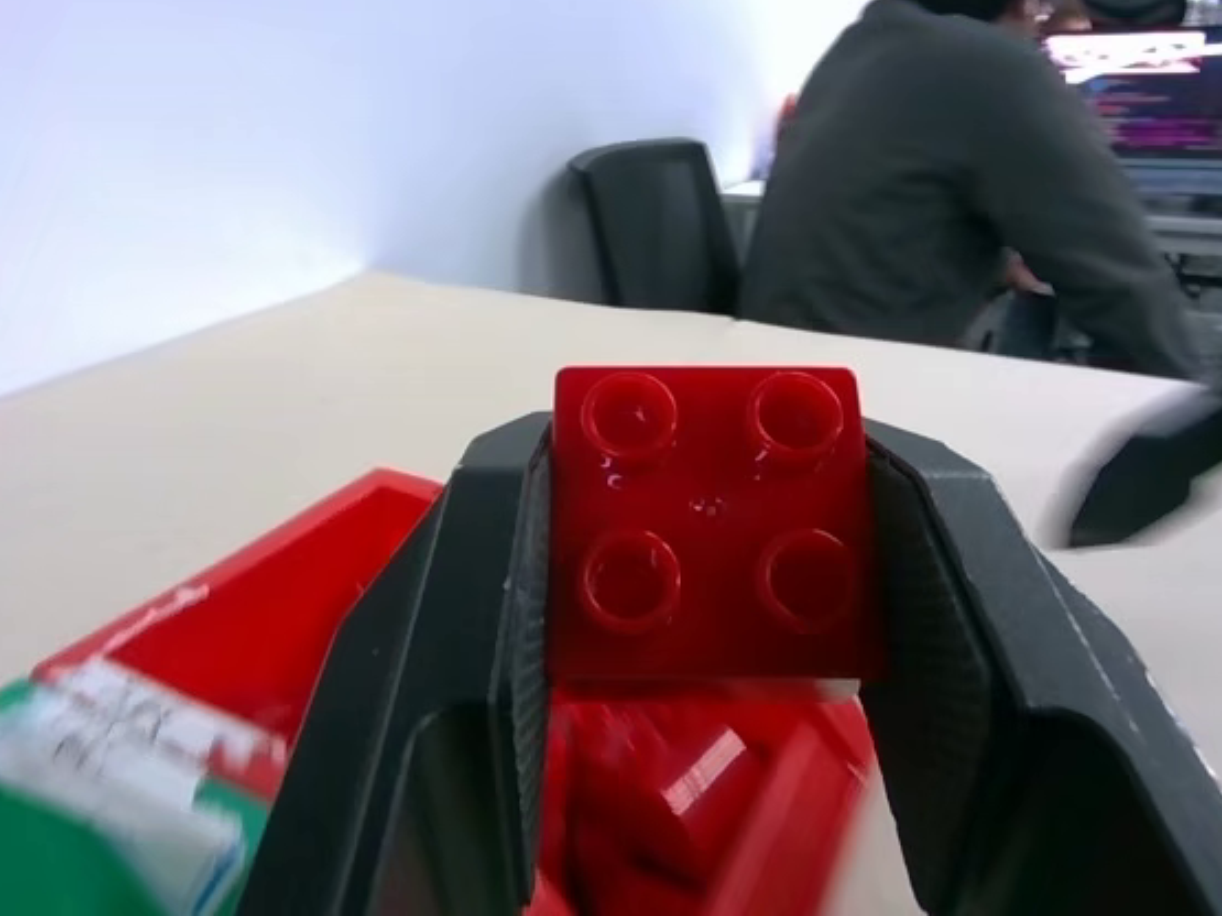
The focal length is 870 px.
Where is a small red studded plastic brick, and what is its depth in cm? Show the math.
Pixel: (705, 520)
Edge pixels: (705, 367), (714, 682)
Span in the image = √((714 - 705)² + (682 - 367)²) = 315 px
True span ≈ 3.1 cm
Distance = focal length × true span / span in the image = 870 × 3.1 / 315 = 8.6 cm
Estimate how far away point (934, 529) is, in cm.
7.2
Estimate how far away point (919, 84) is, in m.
0.893
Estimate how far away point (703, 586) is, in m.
0.084
